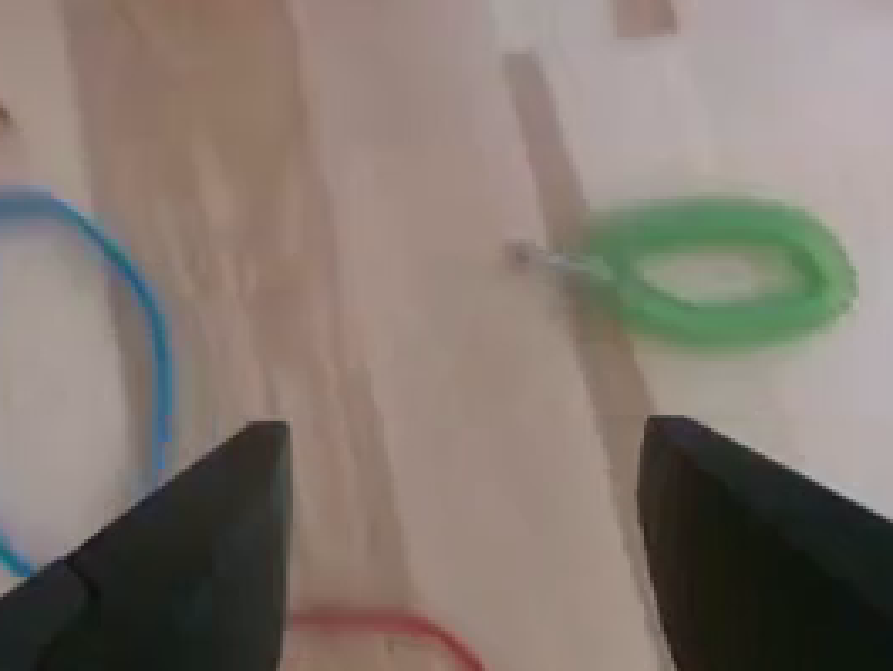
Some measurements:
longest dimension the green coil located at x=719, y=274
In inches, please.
2.5 inches

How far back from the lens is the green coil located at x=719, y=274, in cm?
23.2 centimetres

